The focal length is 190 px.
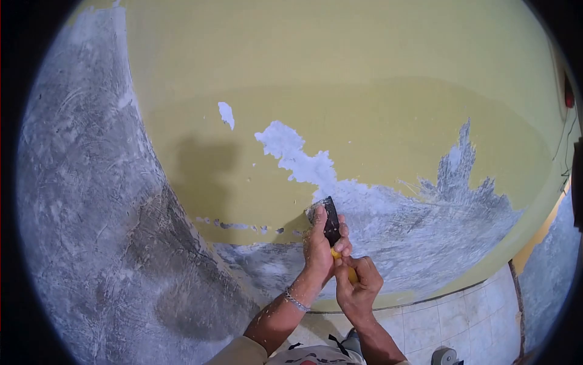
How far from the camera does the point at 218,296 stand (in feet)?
1.856

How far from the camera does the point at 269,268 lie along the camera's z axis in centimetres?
60.4

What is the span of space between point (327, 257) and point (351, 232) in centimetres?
13.8

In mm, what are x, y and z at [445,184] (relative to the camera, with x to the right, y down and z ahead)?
(300, 1, 305)

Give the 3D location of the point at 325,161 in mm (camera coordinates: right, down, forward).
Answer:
(37, -36, 293)

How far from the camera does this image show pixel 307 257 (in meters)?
0.315

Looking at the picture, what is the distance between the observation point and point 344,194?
33.8 cm

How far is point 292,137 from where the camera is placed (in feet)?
0.876

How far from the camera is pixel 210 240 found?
1.655 ft

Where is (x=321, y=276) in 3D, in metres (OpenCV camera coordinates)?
(0.034, 0.166, 0.303)

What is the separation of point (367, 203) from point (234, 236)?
1.158 ft

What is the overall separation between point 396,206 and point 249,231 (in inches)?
13.64

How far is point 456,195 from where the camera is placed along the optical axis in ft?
1.063

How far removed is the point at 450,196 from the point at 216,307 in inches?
32.29

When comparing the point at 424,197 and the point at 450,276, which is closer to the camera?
the point at 424,197

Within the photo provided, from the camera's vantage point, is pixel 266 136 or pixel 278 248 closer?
pixel 266 136

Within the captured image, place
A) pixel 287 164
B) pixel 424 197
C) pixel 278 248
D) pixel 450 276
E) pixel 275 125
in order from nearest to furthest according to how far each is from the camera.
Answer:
pixel 275 125 < pixel 287 164 < pixel 424 197 < pixel 278 248 < pixel 450 276

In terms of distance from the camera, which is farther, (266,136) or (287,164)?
(287,164)

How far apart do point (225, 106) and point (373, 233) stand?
1.354ft

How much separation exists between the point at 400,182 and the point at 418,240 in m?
0.268

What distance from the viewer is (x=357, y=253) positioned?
0.489 meters

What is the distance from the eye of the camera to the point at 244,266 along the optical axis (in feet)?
2.019

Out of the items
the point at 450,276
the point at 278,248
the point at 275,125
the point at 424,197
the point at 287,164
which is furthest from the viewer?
the point at 450,276
